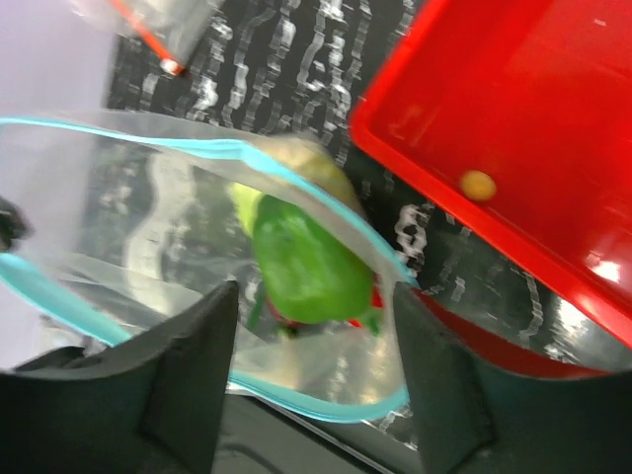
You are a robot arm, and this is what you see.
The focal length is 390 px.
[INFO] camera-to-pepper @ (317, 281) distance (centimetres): 23.8
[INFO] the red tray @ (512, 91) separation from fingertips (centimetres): 25.2
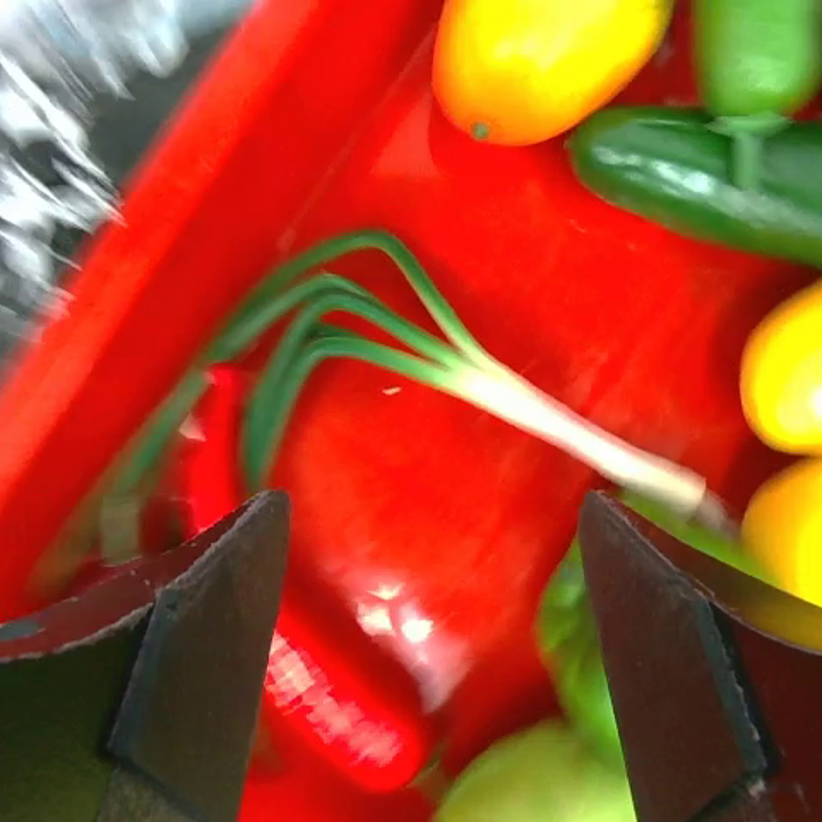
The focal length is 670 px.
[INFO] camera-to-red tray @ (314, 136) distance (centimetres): 20.3
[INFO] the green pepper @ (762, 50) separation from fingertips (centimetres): 15.3
